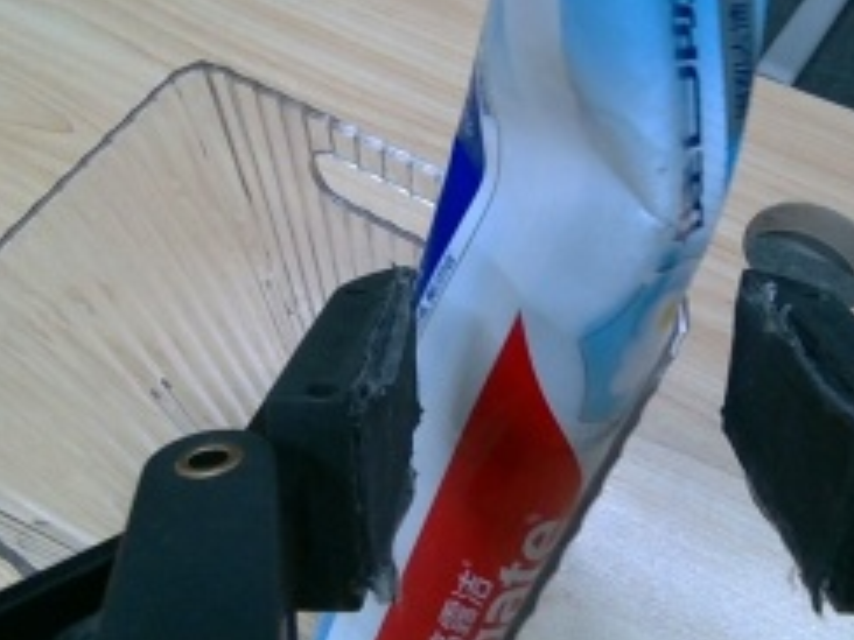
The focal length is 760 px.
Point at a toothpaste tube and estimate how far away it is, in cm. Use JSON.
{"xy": [610, 92], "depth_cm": 8.7}
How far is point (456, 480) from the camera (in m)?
0.115
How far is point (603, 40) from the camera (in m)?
0.085
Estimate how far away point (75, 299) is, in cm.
14.9
